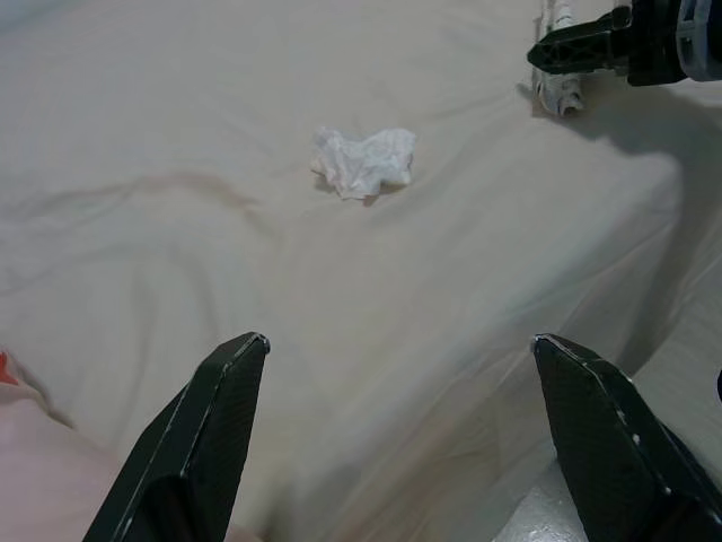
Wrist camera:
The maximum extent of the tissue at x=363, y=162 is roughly three inches.
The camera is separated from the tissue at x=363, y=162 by thirteen inches.
